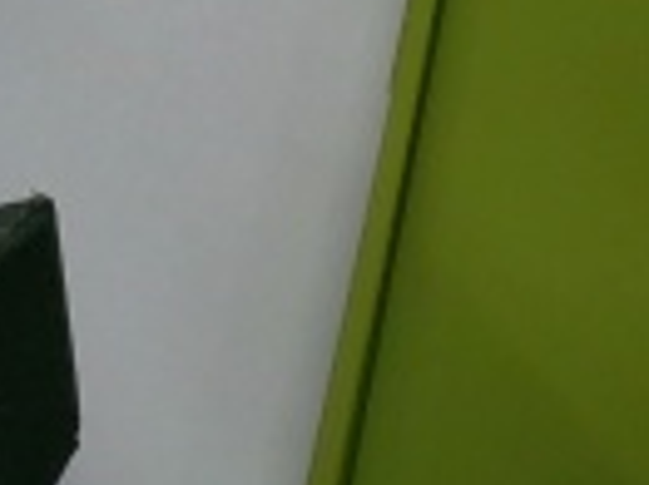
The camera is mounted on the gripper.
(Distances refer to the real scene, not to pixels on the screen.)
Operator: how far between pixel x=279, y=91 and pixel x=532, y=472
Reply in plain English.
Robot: ~7.3 cm
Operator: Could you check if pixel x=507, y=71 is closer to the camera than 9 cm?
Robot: No
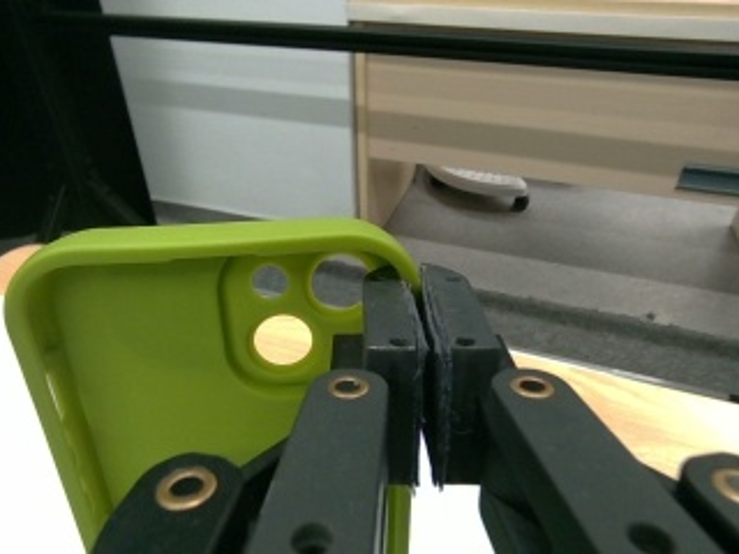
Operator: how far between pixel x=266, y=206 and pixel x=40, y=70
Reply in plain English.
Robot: ~68.7 cm
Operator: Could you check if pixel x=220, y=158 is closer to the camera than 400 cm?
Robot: Yes
